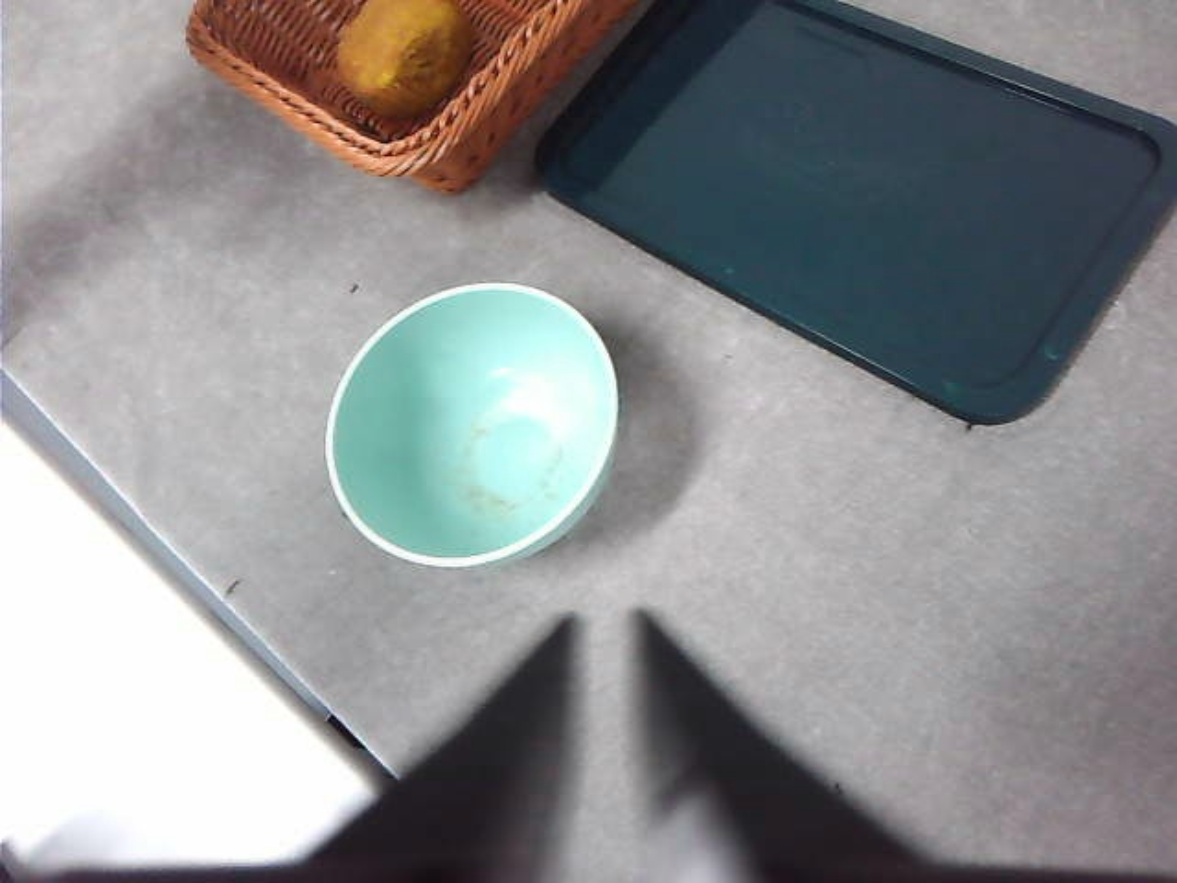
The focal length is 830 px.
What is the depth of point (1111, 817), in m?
0.28
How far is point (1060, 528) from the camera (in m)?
0.32
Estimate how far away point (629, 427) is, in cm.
37.0
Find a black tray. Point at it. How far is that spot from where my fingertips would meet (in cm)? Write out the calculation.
Where the fingertips would meet: pixel (609, 638), depth ~ 12.3 cm
Black tray: pixel (865, 194), depth ~ 38.2 cm
Ahead = object depth - fingertip depth = 38.2 - 12.3 = 25.9 cm
Right of the fingertips ~ 11.9 cm
Down from the fingertips ~ -14.2 cm
Distance = sqrt(ahead**2 + right**2 + down**2) = sqrt(25.9**2 + 11.9**2 + (-14.2)**2) = 31.8 cm
